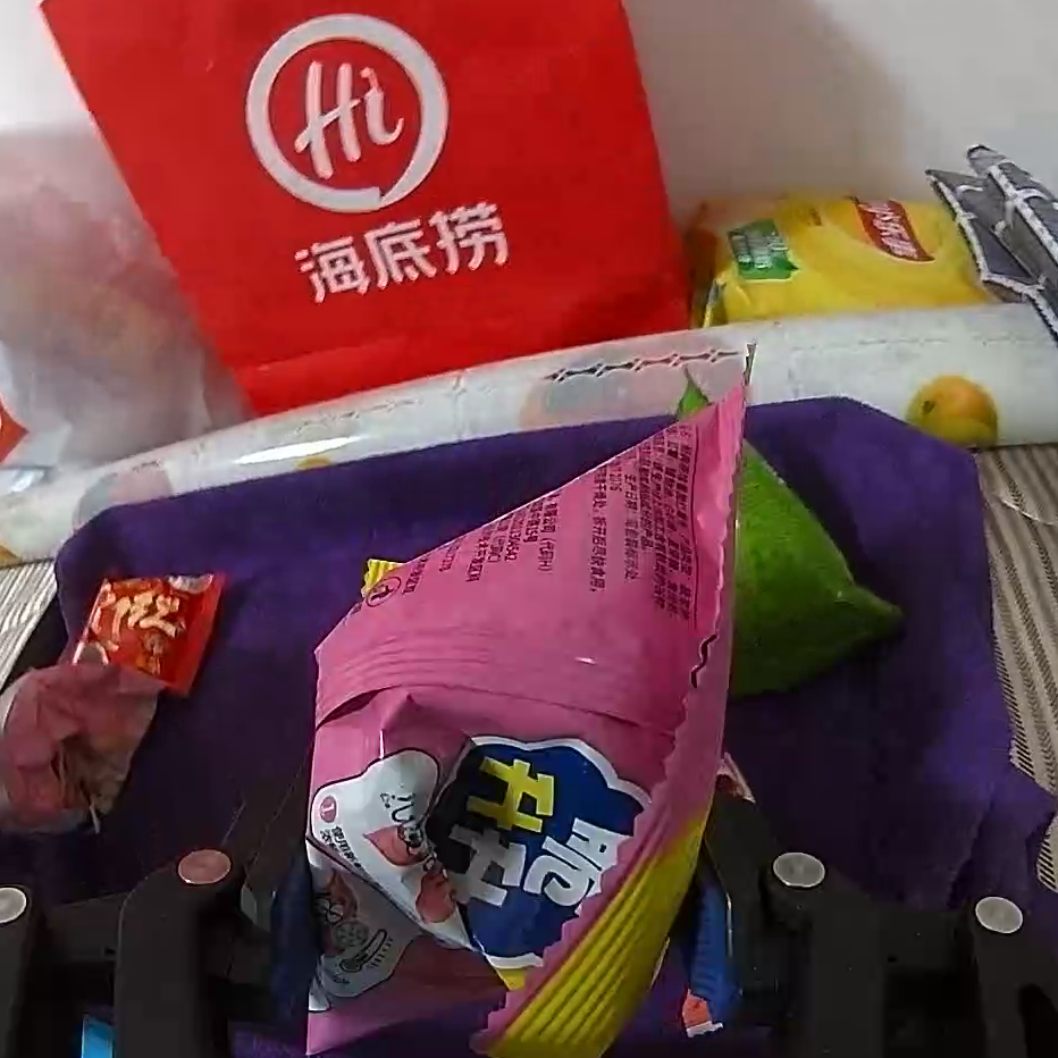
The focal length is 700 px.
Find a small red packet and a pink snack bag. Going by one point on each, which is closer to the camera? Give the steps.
Small red packet: pixel (150, 627), depth ≈ 24.6 cm
Pink snack bag: pixel (517, 749), depth ≈ 7.3 cm
Compare the depths: 7.3 < 24.6
Closer to the camera: pink snack bag
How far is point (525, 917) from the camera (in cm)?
7.1
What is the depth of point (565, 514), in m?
0.09
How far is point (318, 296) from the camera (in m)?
0.29
